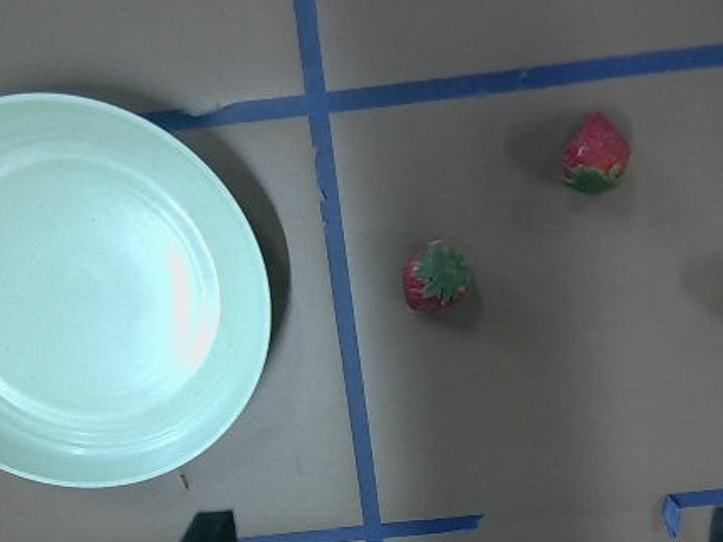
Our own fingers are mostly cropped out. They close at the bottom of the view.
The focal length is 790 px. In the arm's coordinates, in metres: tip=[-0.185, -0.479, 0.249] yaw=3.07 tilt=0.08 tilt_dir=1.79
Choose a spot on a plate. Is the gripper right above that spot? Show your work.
Plate: pixel (67, 297)
Spot straight below the gripper: (437, 291)
Gap right in the picture ≈ -0.186 m
Gap up in the picture ≈ -0.006 m
Picture right, in the arm's axes = (cos(yaw), sin(yaw)) = (cos(3.07), sin(3.07)) = (-0.997, 0.072)
Picture up, in the arm's axes = (-sin(yaw), cos(yaw)) = (-0.072, -0.997)
Move = gap right · picture right + gap up · picture up = -0.186 · (-0.997, 0.072) + (-0.006) · (-0.072, -0.997) = (0.186, -0.007) m
Target = tip + move = (-0.185, -0.479) + (0.186, -0.007) = (0.001, -0.486) m
Distance to move = √(0.186² + (-0.007)²) = 0.186 m
Lined up (within 0.02 m)? 0.186 ≥ 0.02, so no
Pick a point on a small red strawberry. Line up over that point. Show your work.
Small red strawberry: pixel (596, 155)
Spot straight below the gripper: (437, 291)
Gap right in the picture ≈ 0.073 m
Gap up in the picture ≈ 0.061 m
Picture right, in the arm's axes = (cos(yaw), sin(yaw)) = (cos(3.07), sin(3.07)) = (-0.997, 0.072)
Picture up, in the arm's axes = (-sin(yaw), cos(yaw)) = (-0.072, -0.997)
Move = gap right · picture right + gap up · picture up = 0.073 · (-0.997, 0.072) + 0.061 · (-0.072, -0.997) = (-0.077, -0.056) m
Target = tip + move = (-0.185, -0.479) + (-0.077, -0.056) = (-0.262, -0.535) m
Distance to move = √((-0.077)² + (-0.056)²) = 0.095 m
Lined up already (within 0.02 m)? 0.095 ≥ 0.02, so no
